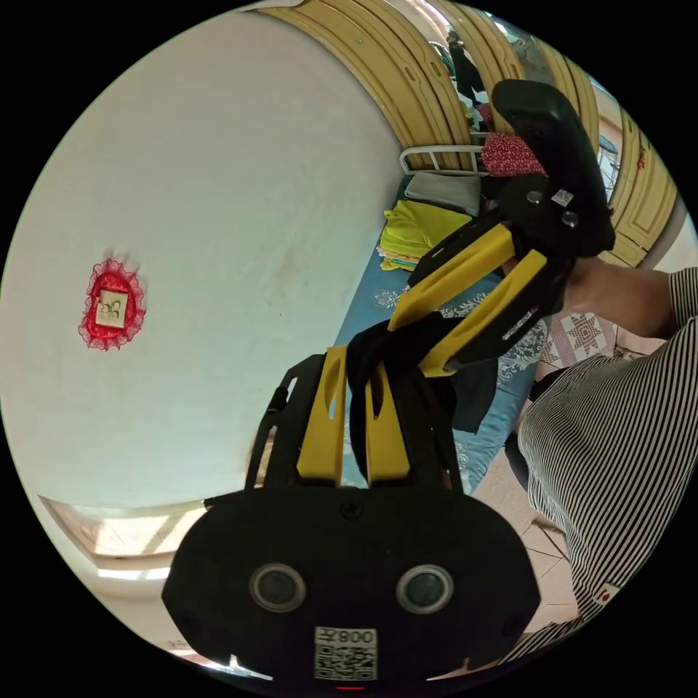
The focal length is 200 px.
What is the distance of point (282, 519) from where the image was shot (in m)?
0.043

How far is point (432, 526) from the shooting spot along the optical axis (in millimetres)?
41

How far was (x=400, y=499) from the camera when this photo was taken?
1.90 inches

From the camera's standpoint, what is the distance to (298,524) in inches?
1.67

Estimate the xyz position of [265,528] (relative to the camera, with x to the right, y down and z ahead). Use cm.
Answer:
(-2.3, 4.7, 4.0)

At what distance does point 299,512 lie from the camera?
1.78 inches

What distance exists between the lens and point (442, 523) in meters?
0.041

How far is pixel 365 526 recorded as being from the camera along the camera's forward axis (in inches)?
1.67

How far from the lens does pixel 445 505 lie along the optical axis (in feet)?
0.149

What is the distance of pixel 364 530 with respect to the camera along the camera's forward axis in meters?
0.042
